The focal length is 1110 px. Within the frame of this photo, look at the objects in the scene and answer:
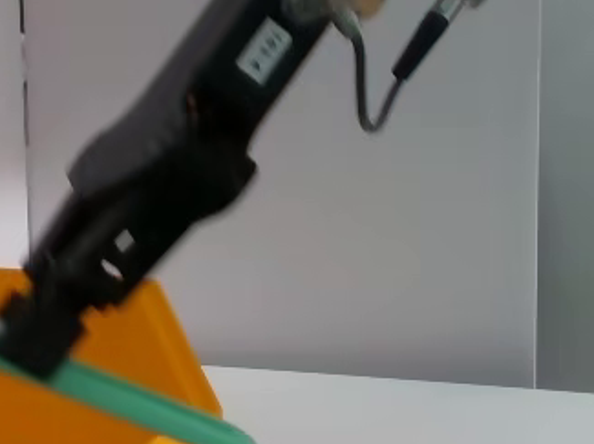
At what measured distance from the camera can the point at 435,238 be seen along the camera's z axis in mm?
809

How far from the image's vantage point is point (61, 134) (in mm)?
879

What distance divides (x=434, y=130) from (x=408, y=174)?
0.037 metres

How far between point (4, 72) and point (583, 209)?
6.561 feet

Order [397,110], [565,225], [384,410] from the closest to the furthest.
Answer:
[384,410] < [397,110] < [565,225]

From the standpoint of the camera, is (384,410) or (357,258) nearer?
(384,410)

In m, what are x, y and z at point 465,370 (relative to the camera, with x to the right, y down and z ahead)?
(0.124, 0.109, 0.816)

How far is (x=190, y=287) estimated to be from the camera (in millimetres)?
863

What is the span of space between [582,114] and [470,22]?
6.286 ft

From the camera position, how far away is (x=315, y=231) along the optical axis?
0.832m

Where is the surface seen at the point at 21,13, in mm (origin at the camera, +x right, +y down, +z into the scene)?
(-212, -161, 873)

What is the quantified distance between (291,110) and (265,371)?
19.3 centimetres

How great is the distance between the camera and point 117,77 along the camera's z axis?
0.860 meters

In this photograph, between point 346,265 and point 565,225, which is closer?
point 346,265

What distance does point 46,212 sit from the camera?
888 millimetres

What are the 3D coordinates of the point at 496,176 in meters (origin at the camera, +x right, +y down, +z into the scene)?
(0.143, -0.033, 0.793)

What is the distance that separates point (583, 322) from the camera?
266.8 centimetres

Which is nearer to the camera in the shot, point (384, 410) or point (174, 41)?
point (384, 410)

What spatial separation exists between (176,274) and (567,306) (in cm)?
196.2

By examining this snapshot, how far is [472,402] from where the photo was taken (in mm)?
728

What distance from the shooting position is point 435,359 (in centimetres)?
82.0

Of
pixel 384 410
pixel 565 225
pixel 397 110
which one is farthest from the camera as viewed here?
pixel 565 225

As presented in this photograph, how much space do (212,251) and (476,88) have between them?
235mm
